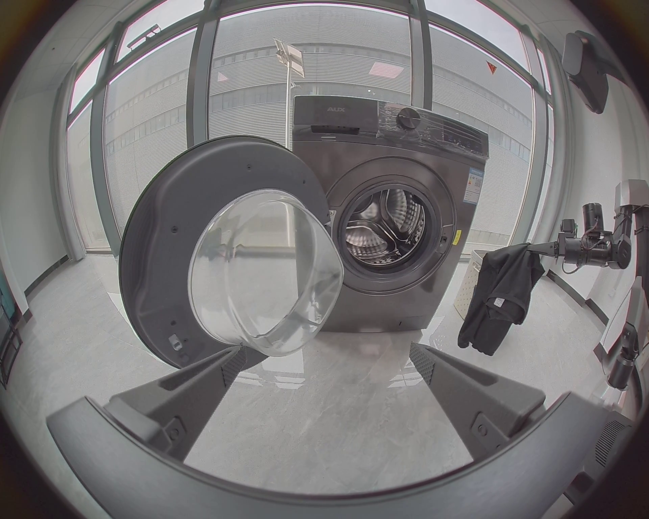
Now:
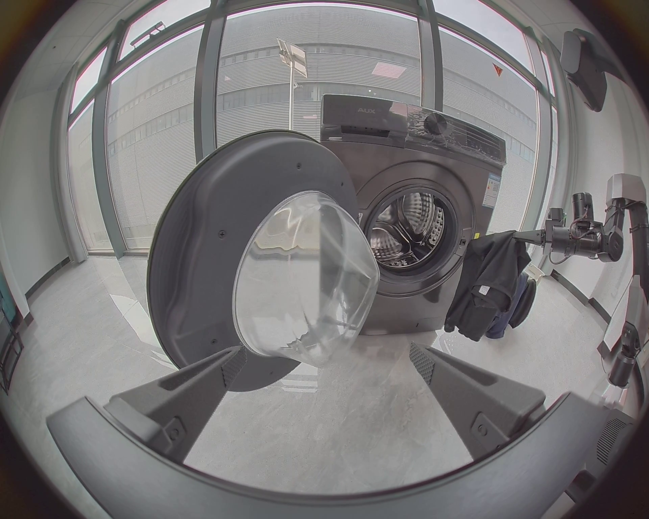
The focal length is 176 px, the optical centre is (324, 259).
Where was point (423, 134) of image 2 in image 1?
[396, 130]
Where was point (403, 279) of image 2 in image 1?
[386, 277]
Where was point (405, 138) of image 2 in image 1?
[376, 134]
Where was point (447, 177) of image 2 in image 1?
[423, 173]
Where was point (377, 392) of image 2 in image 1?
[355, 390]
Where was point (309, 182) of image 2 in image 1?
[264, 181]
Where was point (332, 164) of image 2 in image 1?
[291, 162]
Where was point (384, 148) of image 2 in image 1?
[355, 145]
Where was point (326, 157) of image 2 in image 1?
[282, 157]
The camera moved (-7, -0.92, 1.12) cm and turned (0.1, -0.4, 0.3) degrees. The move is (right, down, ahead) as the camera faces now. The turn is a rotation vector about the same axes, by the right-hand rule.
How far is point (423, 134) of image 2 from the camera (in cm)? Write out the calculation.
Same point in image 1: (396, 130)
Lens distortion: too large to triangulate
Depth by eye ≈ 34.9 cm
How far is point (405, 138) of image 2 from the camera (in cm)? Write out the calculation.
Same point in image 1: (376, 134)
Lens distortion: too large to triangulate
Depth by eye ≈ 36.1 cm
